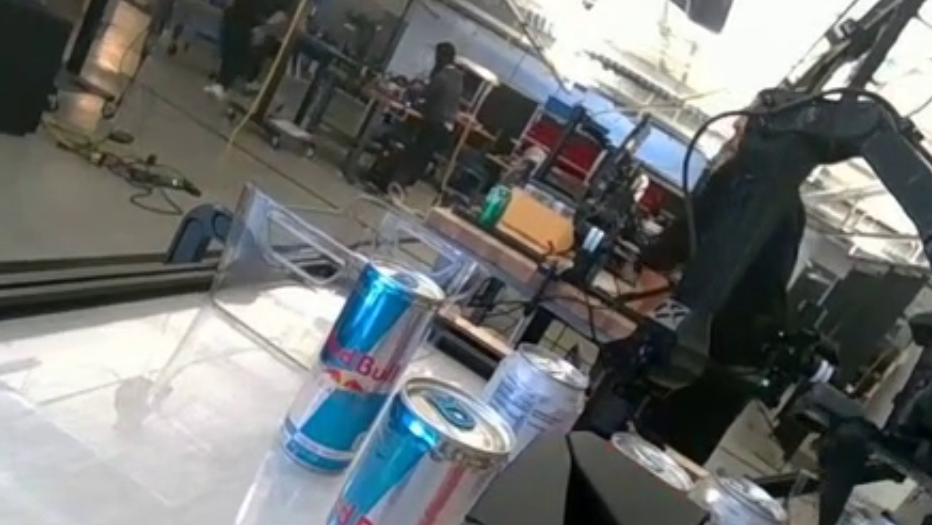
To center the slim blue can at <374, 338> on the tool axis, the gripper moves 9.6 cm left and 8.7 cm down.
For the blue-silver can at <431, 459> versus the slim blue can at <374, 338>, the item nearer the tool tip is the blue-silver can.
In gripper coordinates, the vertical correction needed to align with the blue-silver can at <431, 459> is 7.5 cm down.
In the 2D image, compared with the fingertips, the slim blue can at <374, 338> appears higher.
